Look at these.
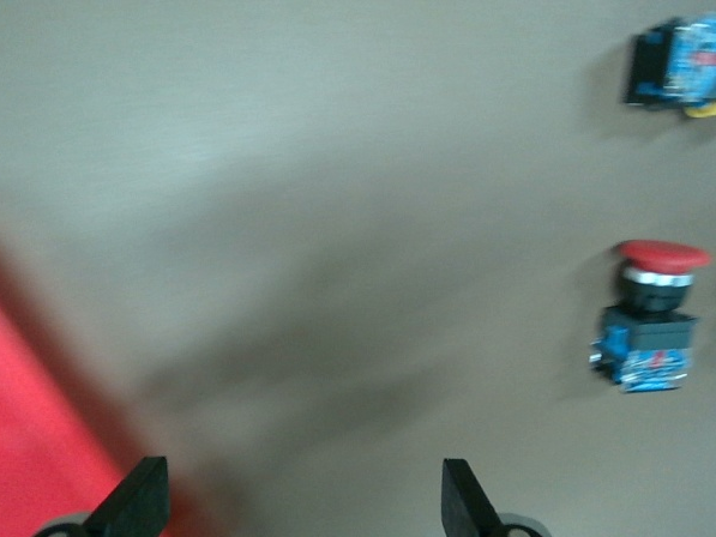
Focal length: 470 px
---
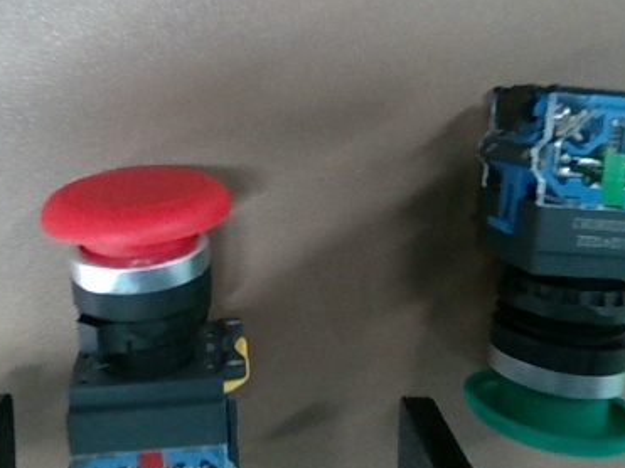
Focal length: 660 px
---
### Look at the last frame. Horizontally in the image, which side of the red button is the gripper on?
right

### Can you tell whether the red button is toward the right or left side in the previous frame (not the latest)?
right

